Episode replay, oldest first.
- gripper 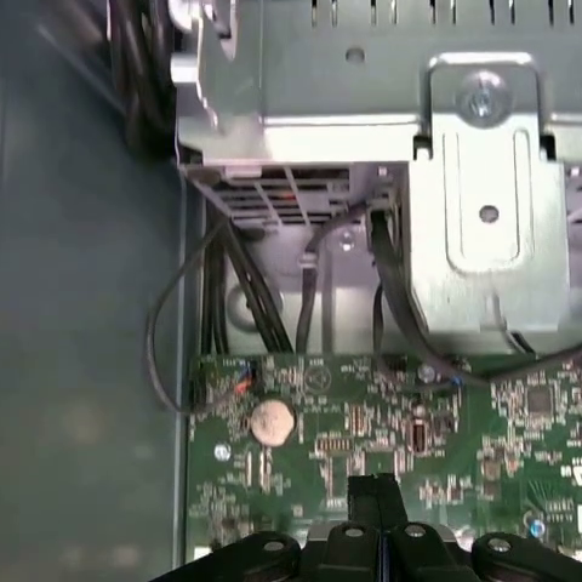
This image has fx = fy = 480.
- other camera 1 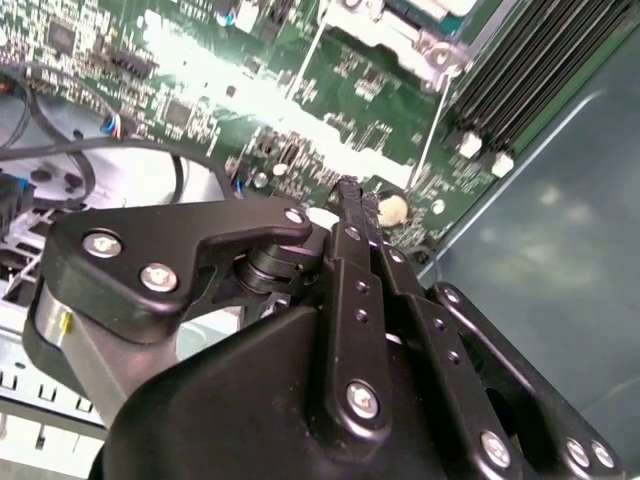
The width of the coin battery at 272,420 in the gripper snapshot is 0.019 meters.
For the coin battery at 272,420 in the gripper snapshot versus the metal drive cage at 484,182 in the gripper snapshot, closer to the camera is the metal drive cage.
